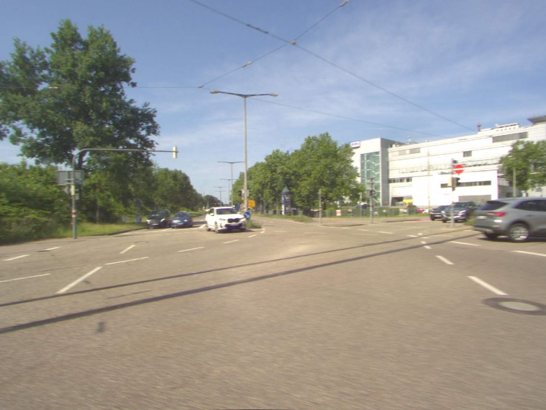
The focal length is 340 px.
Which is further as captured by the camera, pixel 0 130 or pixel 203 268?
pixel 0 130

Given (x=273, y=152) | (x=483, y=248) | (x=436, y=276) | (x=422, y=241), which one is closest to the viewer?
(x=436, y=276)

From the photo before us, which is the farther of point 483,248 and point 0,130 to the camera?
point 0,130

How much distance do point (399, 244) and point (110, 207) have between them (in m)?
45.0

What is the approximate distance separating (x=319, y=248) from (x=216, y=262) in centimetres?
448

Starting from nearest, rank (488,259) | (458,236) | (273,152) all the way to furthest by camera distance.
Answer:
1. (488,259)
2. (458,236)
3. (273,152)

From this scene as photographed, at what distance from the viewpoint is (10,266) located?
924 cm

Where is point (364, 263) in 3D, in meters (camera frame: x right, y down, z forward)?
(2.38, 1.47, 8.93)

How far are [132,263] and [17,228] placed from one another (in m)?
13.2

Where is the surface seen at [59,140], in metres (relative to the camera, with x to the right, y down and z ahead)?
(-23.57, -6.82, 35.71)

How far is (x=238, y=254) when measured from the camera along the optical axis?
1098cm

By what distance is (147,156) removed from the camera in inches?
1619

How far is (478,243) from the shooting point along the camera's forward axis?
43.2ft

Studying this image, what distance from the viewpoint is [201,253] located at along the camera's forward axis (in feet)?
37.3

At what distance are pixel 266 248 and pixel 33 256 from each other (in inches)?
332

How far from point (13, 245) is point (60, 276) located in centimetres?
1086

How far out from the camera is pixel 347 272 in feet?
25.2

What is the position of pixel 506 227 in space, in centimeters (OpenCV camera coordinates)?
(863, 81, 1298)

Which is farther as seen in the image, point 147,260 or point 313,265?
point 147,260

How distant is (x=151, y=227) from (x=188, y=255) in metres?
22.5

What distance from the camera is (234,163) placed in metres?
61.7

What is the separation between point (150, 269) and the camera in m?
8.34

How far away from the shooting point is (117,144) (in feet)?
119
